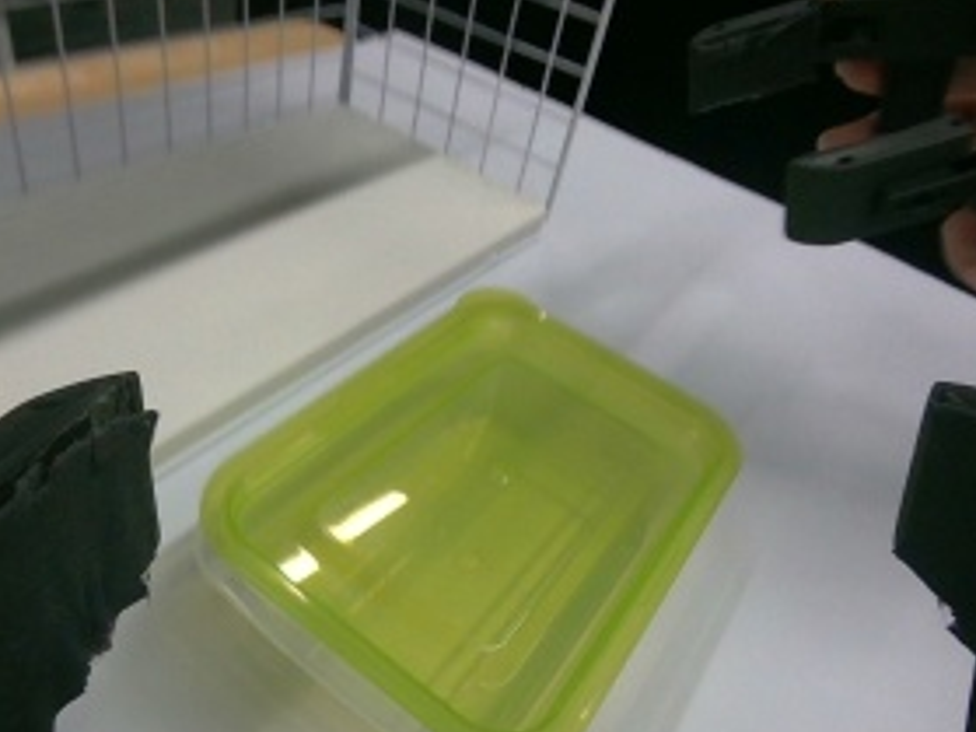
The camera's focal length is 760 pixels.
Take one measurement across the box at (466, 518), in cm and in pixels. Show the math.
Real size ≈ 11.1 cm
Endpoints: (306, 411), (643, 637)
Apparent size = √((643 − 306)² + (637 − 411)²) = 406 px
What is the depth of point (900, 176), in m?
0.19
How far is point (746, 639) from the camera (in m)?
0.25
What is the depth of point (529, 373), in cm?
30.3
